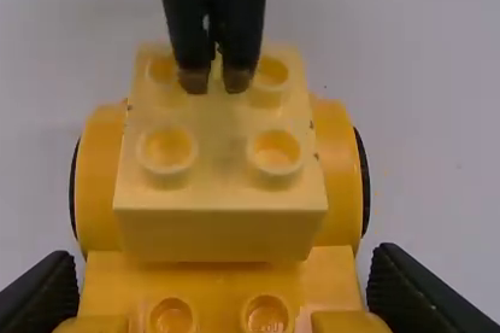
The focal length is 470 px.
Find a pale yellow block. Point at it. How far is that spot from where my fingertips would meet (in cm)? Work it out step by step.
Where the fingertips would meet: pixel (223, 274), depth: about 9.5 cm
Pale yellow block: pixel (219, 183), depth: about 7.3 cm
Forward = object depth - fingertip depth = 7.3 - 9.5 = -2.2 cm
Right of the fingertips: about -0.1 cm
Down from the fingertips: about -2.2 cm
Distance = sqrt(forward^2 + right^2 + down^2) = sqrt((-2.2)^2 + (-0.1)^2 + (-2.2)^2) = 3.1 cm
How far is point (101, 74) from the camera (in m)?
0.150
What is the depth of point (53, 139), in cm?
13.3
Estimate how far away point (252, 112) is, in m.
0.081
